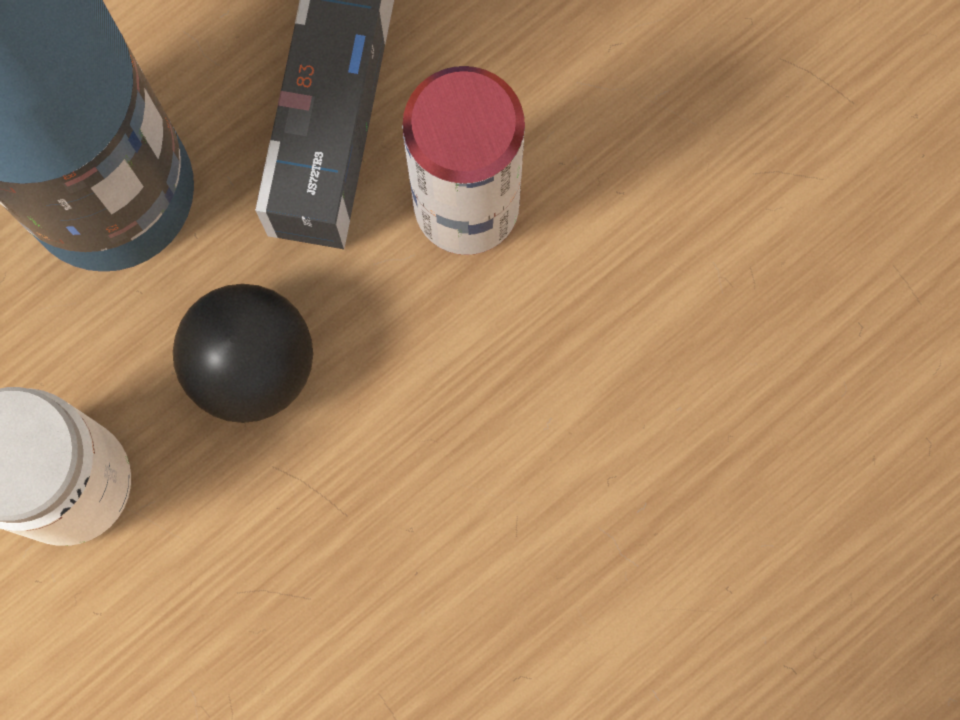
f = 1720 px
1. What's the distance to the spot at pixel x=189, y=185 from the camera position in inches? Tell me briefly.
Depth: 34.0 in.
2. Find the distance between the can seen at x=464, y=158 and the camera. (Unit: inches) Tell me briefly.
About 29.1 in.
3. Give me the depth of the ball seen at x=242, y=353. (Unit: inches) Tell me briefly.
Somewhere near 31.2 in.
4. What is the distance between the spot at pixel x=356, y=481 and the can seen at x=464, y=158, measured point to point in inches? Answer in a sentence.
It comes to 7.5 in.
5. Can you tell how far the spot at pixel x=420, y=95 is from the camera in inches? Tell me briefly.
Depth: 29.3 in.
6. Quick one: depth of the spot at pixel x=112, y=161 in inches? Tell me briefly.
Close to 28.9 in.
